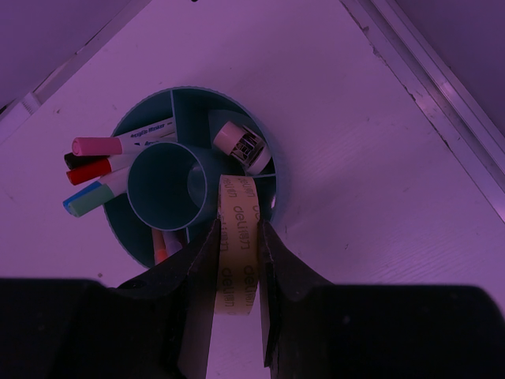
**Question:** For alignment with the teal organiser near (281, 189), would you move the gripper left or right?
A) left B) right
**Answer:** B

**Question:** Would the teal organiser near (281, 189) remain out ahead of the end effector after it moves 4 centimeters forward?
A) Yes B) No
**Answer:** A

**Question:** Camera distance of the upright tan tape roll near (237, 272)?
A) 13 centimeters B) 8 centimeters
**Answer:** A

